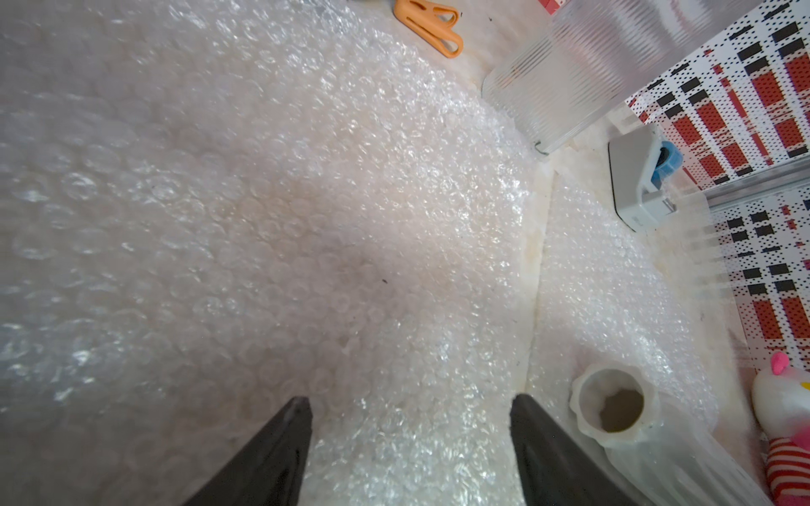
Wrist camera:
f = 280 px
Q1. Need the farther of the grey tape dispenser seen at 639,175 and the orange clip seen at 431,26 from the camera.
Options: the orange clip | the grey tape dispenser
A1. the grey tape dispenser

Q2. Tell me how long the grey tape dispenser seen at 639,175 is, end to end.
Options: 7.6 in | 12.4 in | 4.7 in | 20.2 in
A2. 4.7 in

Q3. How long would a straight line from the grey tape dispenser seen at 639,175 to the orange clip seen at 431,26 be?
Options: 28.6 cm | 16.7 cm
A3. 28.6 cm

